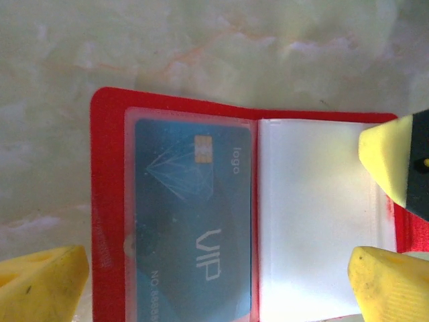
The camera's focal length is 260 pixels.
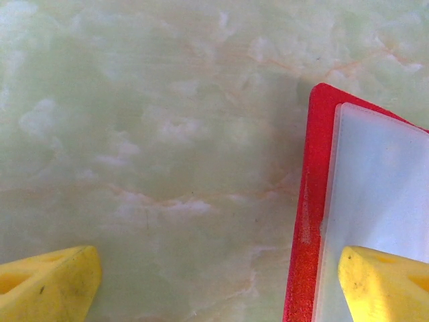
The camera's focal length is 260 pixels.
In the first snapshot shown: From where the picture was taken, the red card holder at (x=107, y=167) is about 0.09 metres away.
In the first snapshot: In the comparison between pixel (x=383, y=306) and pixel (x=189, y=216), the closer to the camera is pixel (x=383, y=306).
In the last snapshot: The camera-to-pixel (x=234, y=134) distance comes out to 0.11 metres.
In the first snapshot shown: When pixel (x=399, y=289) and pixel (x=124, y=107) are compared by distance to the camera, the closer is pixel (x=399, y=289).
